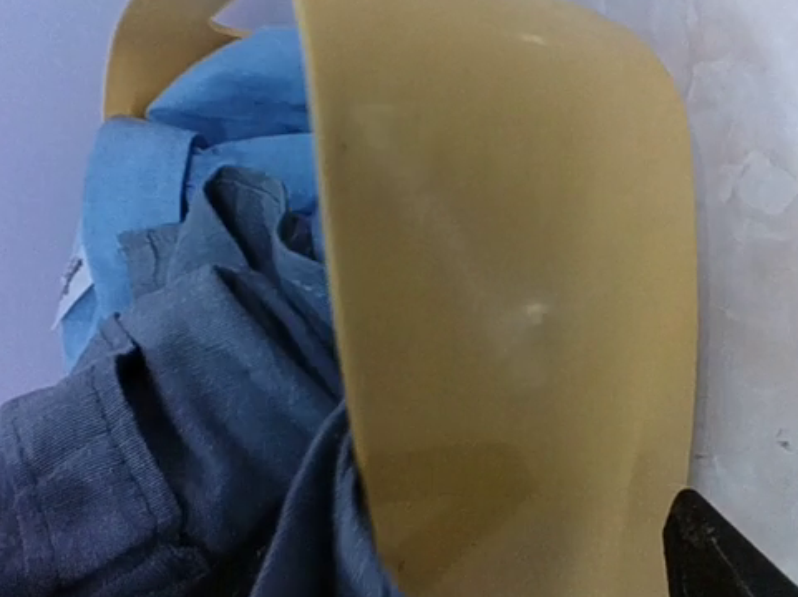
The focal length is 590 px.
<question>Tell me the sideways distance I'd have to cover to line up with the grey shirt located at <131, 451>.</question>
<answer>2.6 inches to the left.</answer>
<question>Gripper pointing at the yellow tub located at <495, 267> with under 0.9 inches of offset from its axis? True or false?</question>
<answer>False.</answer>
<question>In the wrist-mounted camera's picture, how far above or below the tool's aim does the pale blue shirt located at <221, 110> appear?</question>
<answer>1.7 inches up.</answer>
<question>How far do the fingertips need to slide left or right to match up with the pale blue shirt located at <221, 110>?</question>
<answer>3.6 inches to the left.</answer>
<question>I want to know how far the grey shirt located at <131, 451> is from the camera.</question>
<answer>Around 3.6 inches.</answer>
